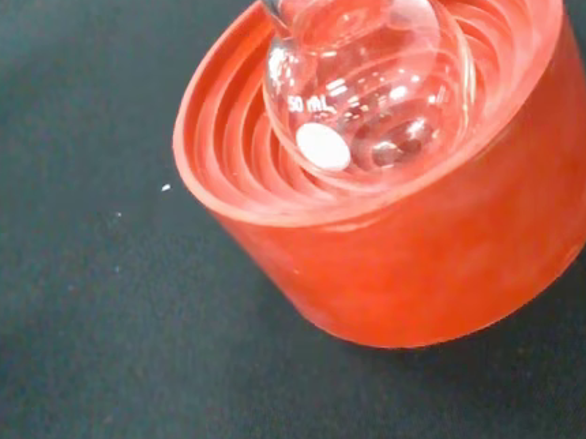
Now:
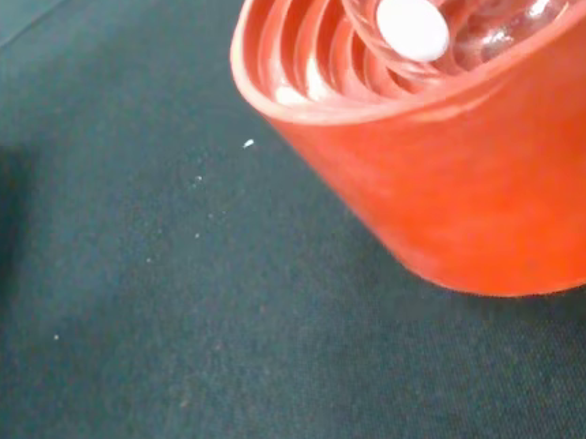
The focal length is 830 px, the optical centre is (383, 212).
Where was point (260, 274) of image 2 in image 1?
[178, 310]
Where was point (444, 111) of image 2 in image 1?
[346, 226]
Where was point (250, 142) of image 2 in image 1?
[167, 187]
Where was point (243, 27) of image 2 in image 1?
[183, 121]
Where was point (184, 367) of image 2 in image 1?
[108, 387]
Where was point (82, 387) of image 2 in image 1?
[11, 399]
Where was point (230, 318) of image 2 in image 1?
[150, 347]
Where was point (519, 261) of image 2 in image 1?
[393, 325]
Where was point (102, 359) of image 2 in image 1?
[29, 375]
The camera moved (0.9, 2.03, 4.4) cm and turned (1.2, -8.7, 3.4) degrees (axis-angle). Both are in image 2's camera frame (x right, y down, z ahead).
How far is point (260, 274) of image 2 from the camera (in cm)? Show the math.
Match in image 1: (178, 310)
Lens distortion: small
Corrected for the turn = (178, 310) rotated by (-1.2, 8.7, -3.4) degrees = (314, 333)
Disparity in y = 333 - 274 = 59 px
Pixels from centre = 333 - 212 = 121 px
Depth = (focal length * move down - pixels from centre * move ahead) / disparity = (830 * 2.03 - 121 * 4.4) / 59 = (1684.9 - 532.4) / 59 = 1152.5 / 59 = 19.5 cm
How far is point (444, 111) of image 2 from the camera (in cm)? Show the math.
Match in image 1: (346, 226)
Lens distortion: small
Corrected for the turn = (346, 226) rotated by (-1.2, 8.7, -3.4) degrees = (474, 242)
Disparity in y = 242 - 111 = 131 px
Pixels from centre = 242 - 212 = 30 px
Depth = (focal length * move down - pixels from centre * move ahead) / disparity = (830 * 2.03 - 30 * 4.4) / 131 = (1684.9 - 132) / 131 = 1552.9 / 131 = 11.9 cm
